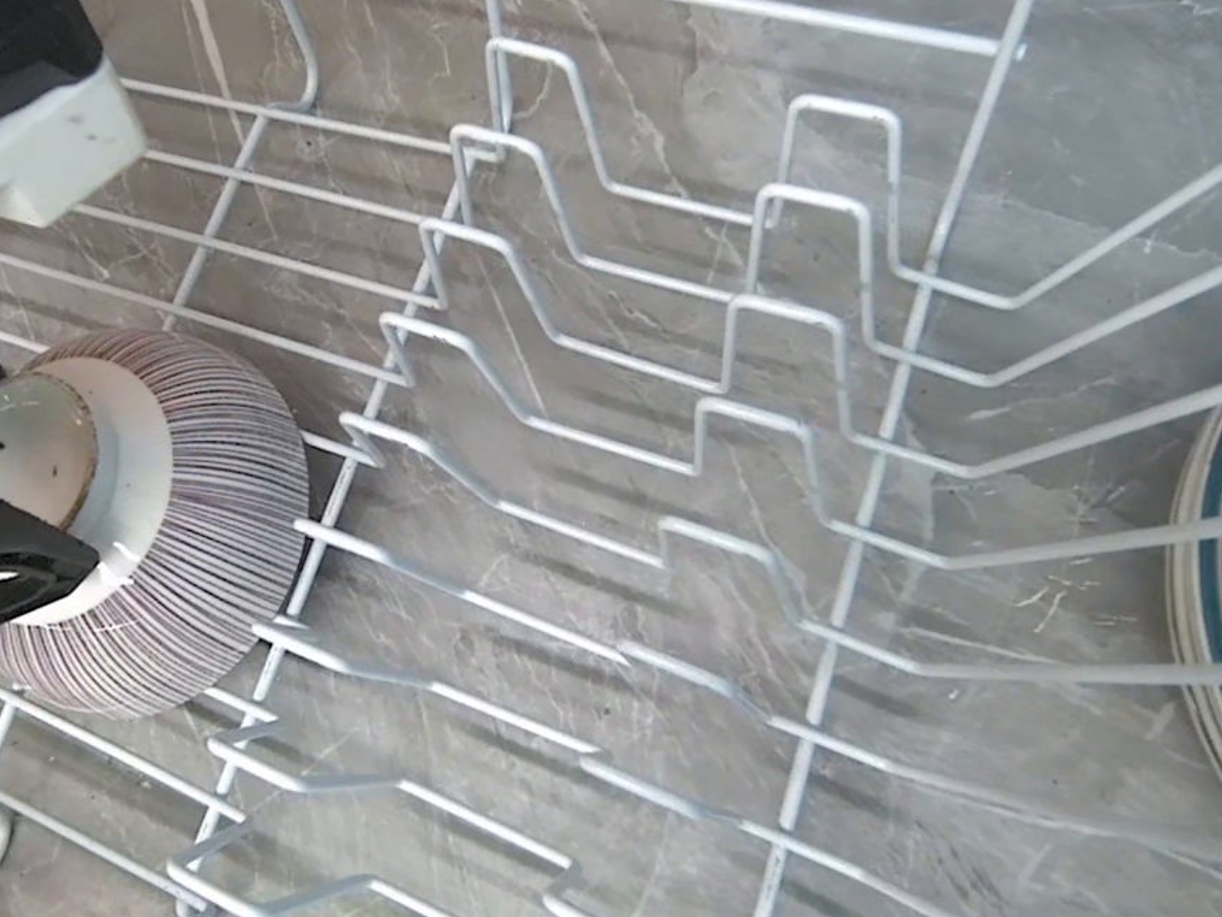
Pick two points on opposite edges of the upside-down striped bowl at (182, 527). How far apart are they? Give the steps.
True size ≈ 10.1 cm
Edge pixels: (95, 335), (182, 703)
Apparent size = √((182 − 95)² + (703 − 335)²) = 378 px
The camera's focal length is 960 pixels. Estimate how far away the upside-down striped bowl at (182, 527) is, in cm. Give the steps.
Depth = focal length × true size ÷ apparent size = 960 × 10.1 ÷ 378 = 25.7 cm
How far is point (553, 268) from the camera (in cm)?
32.3
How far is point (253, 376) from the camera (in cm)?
29.5
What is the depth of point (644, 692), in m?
0.278
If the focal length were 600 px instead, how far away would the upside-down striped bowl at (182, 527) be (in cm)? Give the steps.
Depth = focal length × true size ÷ apparent size = 600 × 10.1 ÷ 378 = 16.0 cm
